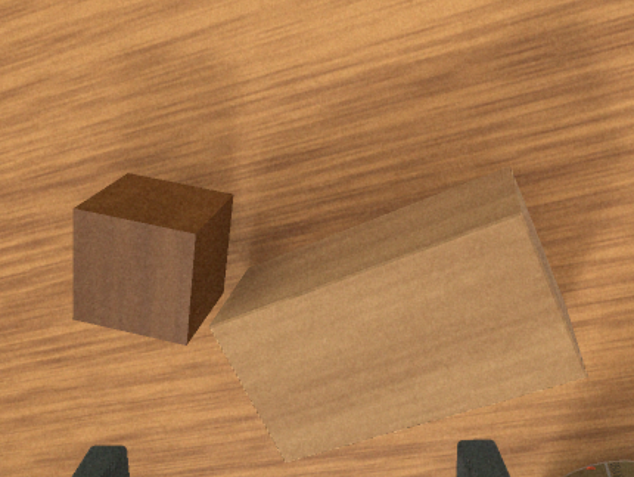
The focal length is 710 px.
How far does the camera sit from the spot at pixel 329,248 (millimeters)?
Its depth is about 216 millimeters.

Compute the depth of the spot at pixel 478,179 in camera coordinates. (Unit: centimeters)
21 centimeters from the camera.

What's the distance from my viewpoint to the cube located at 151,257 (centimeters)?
About 20 centimeters.

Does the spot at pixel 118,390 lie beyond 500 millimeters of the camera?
No.

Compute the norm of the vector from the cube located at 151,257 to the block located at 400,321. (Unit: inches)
Somewhere around 3 inches.

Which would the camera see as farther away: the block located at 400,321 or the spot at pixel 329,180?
The spot at pixel 329,180, by depth.

